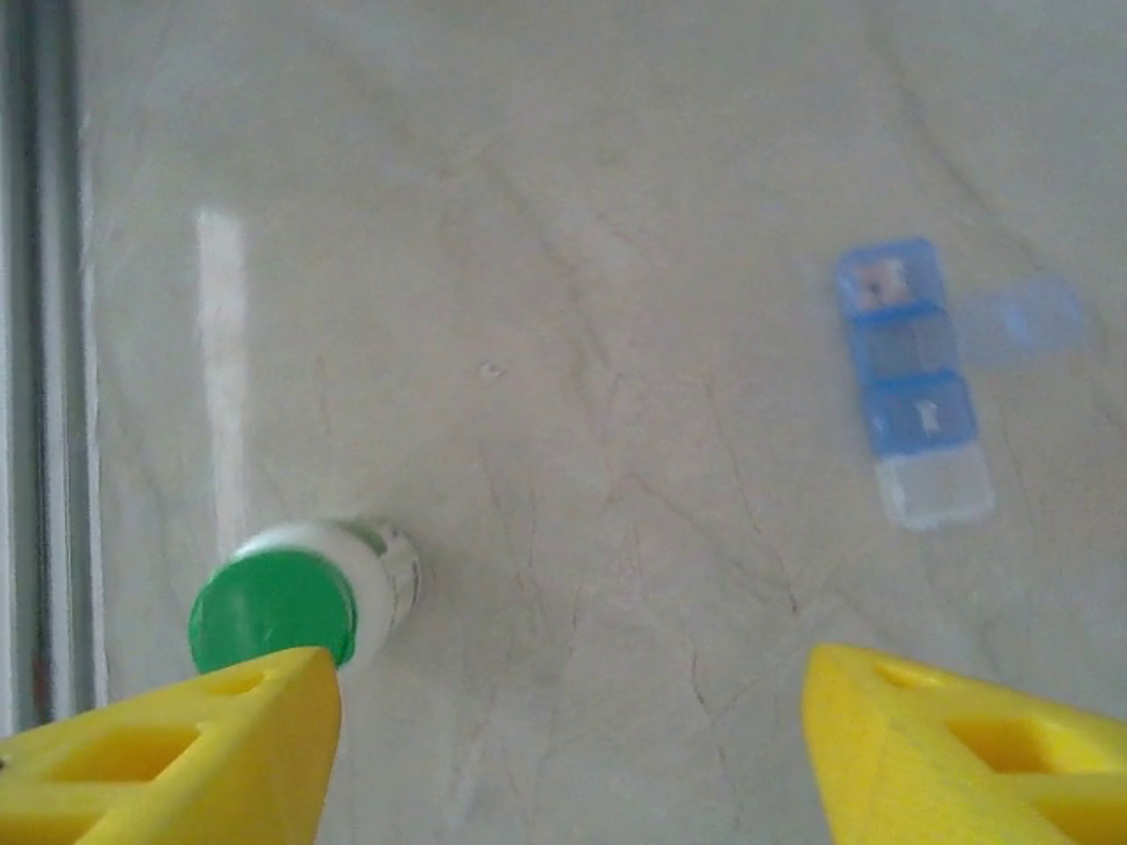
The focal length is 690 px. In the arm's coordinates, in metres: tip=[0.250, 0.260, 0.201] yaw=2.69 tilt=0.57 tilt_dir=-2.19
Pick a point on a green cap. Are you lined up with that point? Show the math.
Green cap: at (275, 599)
Where the gripper would land: (514, 558)
Offset right in the image ≈ -0.065 m
Offset up in the image ≈ -0.001 m
Image right, in the arm's axes = (cos(yaw), sin(yaw)) = (cos(2.69), sin(2.69)) = (-0.900, 0.436)
Image up, in the arm's axes = (-sin(yaw), cos(yaw)) = (-0.436, -0.900)
Move = offset right × image right + offset up × image up = -0.065 × (-0.900, 0.436) + (-0.001) × (-0.436, -0.900) = (0.059, -0.027) m
Target = tip + move = (0.250, 0.260) + (0.059, -0.027) = (0.309, 0.233) m
Length of the move = √(0.059² + (-0.027)²) = 0.065 m
Lined up (within 0.02 m)? 0.065 ≥ 0.02, so no
